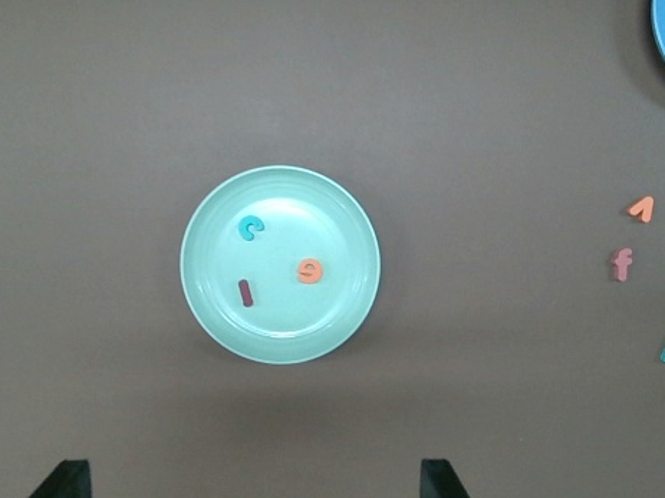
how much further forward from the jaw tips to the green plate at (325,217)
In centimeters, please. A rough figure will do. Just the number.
41
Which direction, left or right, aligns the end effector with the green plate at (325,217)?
right
